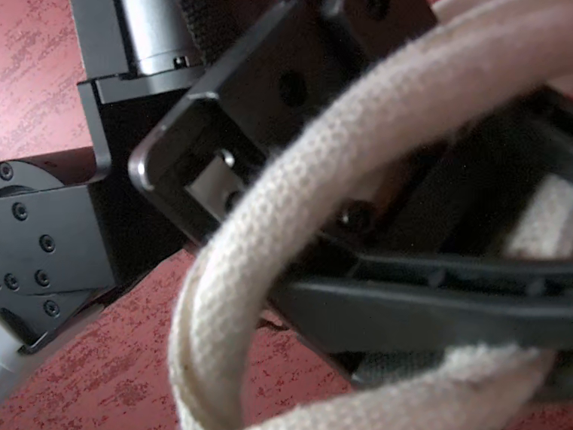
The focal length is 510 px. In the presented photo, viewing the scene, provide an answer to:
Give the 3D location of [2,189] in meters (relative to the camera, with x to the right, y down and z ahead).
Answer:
(-0.096, -0.007, 0.198)

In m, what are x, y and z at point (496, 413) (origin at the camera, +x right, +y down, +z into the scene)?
(0.031, 0.028, 0.069)

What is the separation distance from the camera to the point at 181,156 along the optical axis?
10.6 cm

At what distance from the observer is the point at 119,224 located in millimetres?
195

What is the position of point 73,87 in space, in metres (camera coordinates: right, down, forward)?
(-0.226, -0.127, 0.621)

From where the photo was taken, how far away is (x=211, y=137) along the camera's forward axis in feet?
0.35

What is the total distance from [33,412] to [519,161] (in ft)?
2.38

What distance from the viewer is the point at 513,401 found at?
0.07 metres

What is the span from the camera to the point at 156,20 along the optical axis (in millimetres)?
176

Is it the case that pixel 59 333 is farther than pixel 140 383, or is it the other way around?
pixel 140 383

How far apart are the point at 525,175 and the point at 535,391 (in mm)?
40

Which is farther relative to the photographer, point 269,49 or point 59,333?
point 59,333

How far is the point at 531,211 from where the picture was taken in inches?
3.42

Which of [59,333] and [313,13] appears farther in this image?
[59,333]

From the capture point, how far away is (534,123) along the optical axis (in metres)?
0.09

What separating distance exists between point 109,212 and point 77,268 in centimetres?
2.1

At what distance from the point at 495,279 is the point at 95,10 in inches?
6.54

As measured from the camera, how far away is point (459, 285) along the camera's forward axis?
0.252ft

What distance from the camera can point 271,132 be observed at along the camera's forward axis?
0.346ft

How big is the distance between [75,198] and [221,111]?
0.332ft

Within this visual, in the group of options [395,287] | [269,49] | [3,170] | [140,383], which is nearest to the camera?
[395,287]

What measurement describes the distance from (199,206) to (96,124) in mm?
103

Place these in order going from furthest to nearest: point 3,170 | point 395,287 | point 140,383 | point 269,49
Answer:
1. point 140,383
2. point 3,170
3. point 269,49
4. point 395,287
